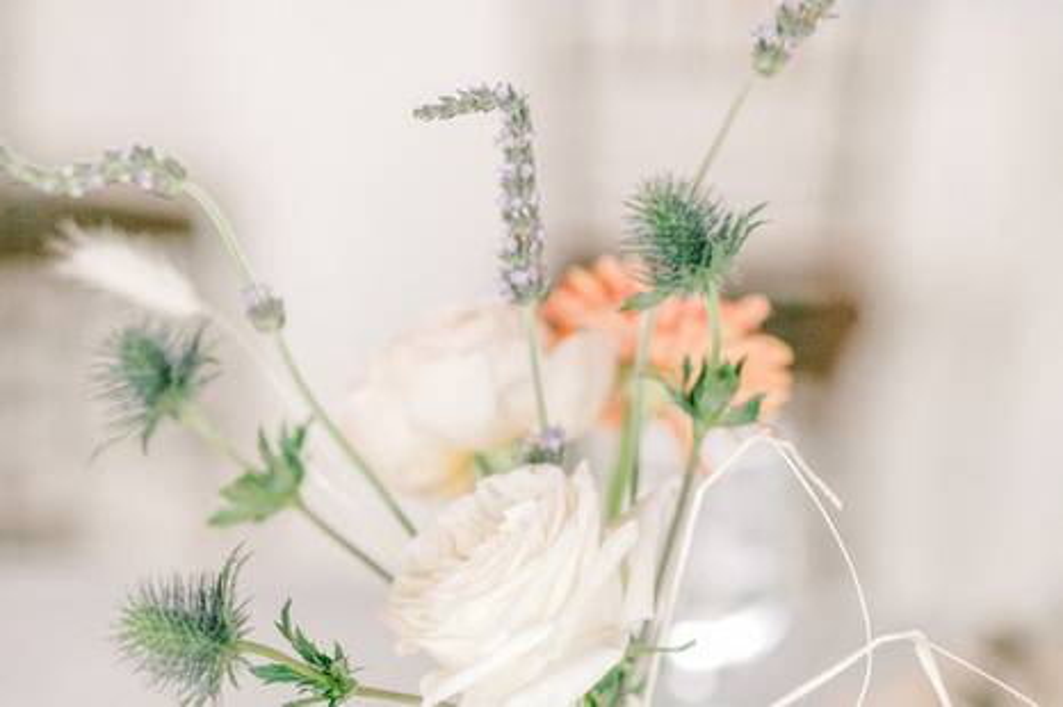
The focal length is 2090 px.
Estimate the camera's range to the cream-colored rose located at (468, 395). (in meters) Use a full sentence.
The range from the camera to the cream-colored rose located at (468, 395) is 0.567 meters.

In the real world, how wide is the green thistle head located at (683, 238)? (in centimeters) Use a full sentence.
The real width of the green thistle head located at (683, 238) is roughly 4.0 centimeters.

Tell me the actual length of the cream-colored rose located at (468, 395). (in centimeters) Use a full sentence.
At its longest, the cream-colored rose located at (468, 395) measures roughly 7.6 centimeters.

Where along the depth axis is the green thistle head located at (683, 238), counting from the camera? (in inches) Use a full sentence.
The camera sees the green thistle head located at (683, 238) at a depth of 19.6 inches.

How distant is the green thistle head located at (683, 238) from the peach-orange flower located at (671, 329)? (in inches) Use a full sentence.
The Euclidean distance from the peach-orange flower located at (671, 329) to the green thistle head located at (683, 238) measures 4.8 inches.

